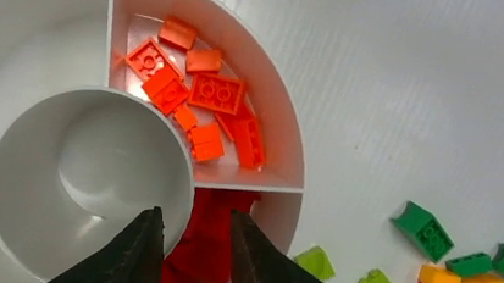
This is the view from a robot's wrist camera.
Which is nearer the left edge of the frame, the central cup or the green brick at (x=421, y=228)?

the central cup

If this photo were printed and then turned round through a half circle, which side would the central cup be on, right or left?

right

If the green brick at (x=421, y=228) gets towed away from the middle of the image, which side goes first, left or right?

right

